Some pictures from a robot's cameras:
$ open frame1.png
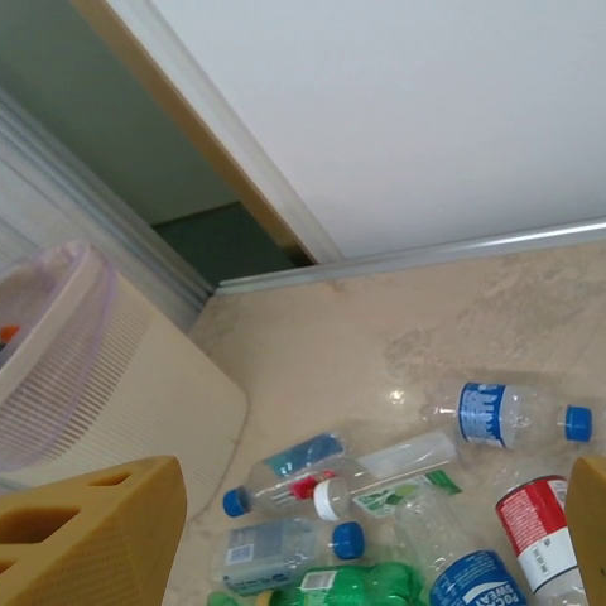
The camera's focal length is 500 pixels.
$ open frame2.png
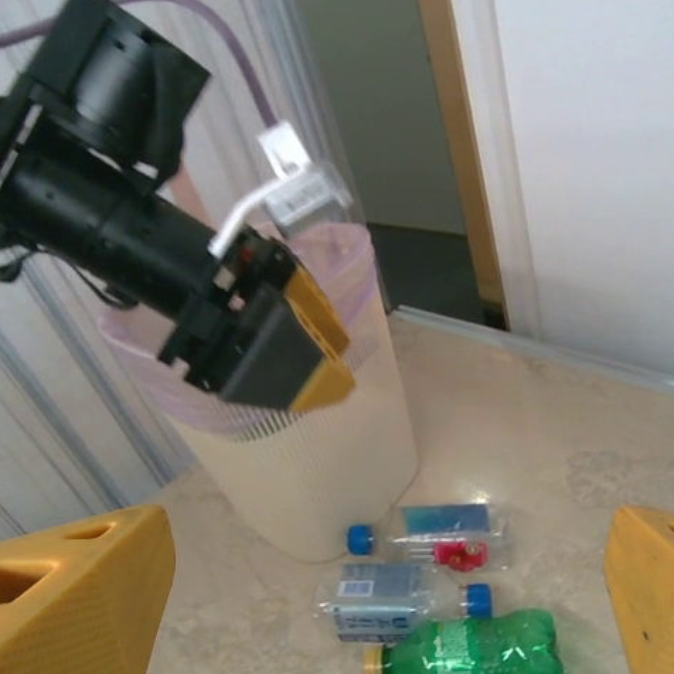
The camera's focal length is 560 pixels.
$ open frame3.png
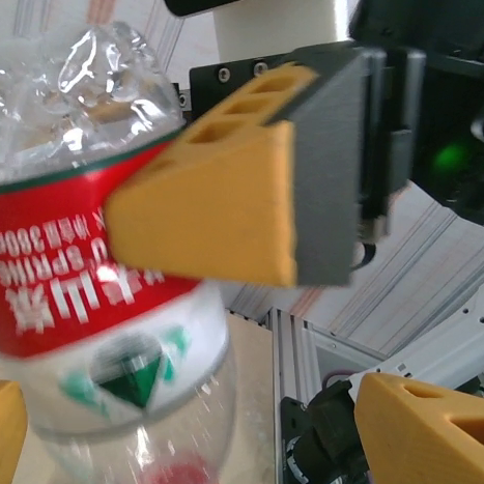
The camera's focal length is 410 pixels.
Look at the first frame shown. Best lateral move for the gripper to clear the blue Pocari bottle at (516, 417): left.
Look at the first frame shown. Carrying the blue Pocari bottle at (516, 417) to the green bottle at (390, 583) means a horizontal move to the left in the frame.
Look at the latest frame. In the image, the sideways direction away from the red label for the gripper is right.
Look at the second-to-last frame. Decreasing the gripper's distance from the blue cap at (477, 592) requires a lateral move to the right.
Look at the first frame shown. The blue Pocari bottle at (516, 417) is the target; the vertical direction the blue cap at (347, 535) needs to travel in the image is up.
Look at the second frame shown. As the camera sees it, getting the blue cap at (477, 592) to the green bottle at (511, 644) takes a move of 0.017 m to the right, 0.014 m down and 0.057 m back.
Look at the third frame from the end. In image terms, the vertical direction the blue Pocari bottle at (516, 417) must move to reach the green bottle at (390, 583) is down.
